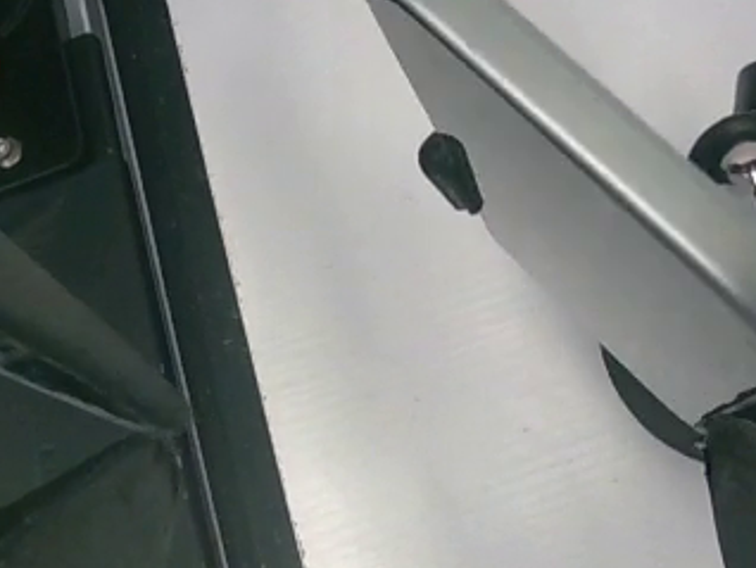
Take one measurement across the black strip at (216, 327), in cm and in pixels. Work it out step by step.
True size ≈ 2.9 cm
Endpoints: (176, 338), (240, 322)
Apparent size = √((240 − 176)² + (338 − 322)²) = 66 px
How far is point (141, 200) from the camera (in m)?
0.41
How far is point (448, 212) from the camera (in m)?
0.38
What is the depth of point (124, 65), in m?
0.42
